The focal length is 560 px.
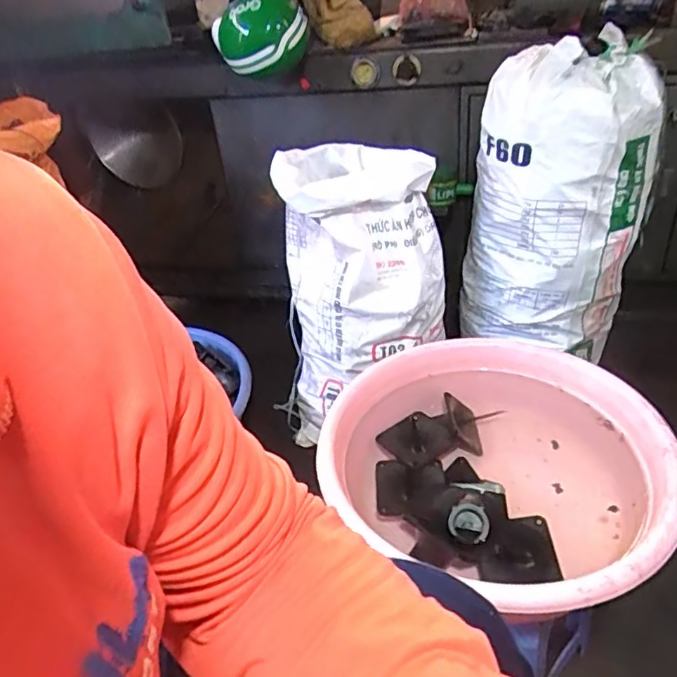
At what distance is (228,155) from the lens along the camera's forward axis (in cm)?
189.9

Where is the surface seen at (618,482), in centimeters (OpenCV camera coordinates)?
(35.5, 18.2, 72.4)

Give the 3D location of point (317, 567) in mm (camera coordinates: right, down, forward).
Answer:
(-11, 122, 302)

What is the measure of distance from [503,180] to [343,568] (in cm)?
115.7

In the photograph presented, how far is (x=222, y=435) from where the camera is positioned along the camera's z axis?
0.281m

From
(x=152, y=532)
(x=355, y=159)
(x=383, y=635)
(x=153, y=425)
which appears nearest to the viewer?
(x=153, y=425)

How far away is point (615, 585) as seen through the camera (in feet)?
1.777

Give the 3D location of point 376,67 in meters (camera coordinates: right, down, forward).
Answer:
(0.111, -0.807, 1.652)

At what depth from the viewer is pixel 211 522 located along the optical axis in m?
0.265

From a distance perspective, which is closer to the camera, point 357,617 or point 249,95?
point 357,617

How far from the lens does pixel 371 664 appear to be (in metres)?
0.262

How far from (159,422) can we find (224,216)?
2.084m

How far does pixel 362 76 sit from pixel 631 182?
833 mm

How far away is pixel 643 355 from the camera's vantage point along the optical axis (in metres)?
1.704

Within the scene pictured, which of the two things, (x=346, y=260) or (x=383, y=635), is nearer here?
(x=383, y=635)

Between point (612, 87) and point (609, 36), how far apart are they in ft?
0.520

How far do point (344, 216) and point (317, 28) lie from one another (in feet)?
2.706

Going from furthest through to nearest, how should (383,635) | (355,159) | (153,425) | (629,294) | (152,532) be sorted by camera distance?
(629,294)
(355,159)
(383,635)
(152,532)
(153,425)

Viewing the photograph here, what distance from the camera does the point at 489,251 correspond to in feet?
4.546

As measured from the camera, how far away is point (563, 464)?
2.545 ft

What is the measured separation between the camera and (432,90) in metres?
1.596

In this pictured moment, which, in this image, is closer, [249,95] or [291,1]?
[291,1]

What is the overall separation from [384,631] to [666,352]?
5.612 ft
